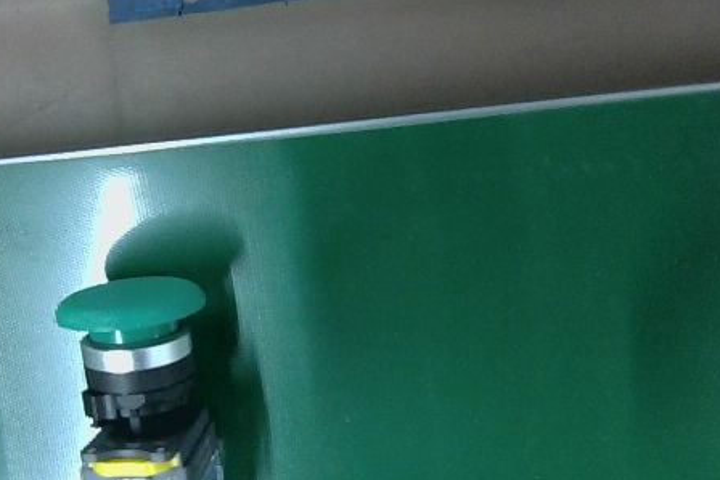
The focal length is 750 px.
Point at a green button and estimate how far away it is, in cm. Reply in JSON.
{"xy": [137, 310], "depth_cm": 18.0}
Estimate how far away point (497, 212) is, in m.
0.19
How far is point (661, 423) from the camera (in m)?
0.20
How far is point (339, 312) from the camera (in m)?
0.20
